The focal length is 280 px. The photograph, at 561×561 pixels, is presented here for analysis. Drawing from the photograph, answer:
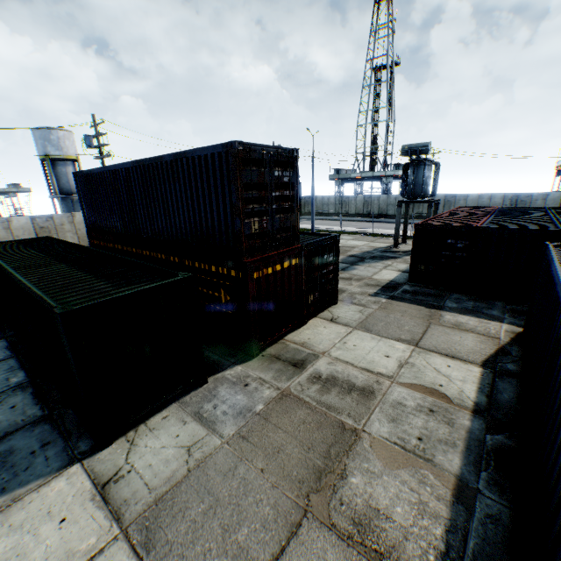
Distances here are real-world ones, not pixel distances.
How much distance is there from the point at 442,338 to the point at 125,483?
363 inches

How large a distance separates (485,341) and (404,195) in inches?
626

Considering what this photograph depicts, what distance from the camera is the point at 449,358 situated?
8.10 meters

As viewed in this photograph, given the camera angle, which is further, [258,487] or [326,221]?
[326,221]

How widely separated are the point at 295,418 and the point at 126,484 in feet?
11.0

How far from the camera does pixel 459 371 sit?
7.57 metres

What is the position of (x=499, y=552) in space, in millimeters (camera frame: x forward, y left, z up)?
(3848, -3000, -3733)

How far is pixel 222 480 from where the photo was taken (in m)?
4.93

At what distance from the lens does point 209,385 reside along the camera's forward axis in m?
7.38

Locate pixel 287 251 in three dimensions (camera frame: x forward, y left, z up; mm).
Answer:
(8844, -235, 926)

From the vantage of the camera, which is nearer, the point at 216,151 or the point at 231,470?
the point at 231,470

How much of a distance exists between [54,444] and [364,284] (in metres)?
12.9

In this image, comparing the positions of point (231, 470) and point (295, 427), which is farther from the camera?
point (295, 427)

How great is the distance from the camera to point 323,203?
157ft

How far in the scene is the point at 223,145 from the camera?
7125mm

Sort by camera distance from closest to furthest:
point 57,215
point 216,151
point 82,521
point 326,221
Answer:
point 82,521, point 216,151, point 57,215, point 326,221

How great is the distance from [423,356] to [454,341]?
1549 millimetres

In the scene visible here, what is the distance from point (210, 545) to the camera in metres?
4.04

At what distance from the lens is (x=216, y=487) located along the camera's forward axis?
482cm

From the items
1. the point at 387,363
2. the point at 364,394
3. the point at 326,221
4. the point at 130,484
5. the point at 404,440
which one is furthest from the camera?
the point at 326,221

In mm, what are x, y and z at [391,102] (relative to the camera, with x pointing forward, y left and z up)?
(49469, -19556, 31459)

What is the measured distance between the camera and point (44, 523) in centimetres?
438

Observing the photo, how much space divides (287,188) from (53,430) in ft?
27.7
